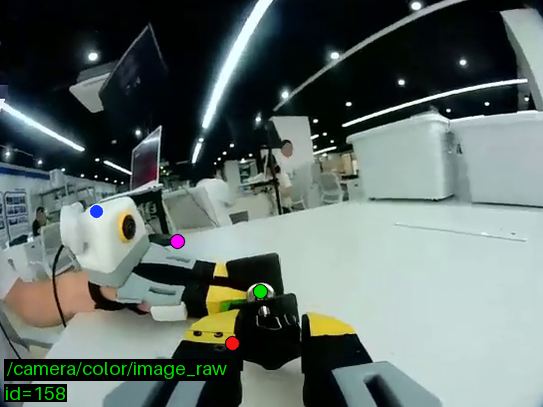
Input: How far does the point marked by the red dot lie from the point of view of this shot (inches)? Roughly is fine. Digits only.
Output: 3
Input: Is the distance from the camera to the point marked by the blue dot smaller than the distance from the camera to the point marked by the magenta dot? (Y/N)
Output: Y
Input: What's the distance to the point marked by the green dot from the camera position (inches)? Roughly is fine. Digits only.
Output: 6
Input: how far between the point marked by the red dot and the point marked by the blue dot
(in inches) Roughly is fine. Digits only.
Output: 6
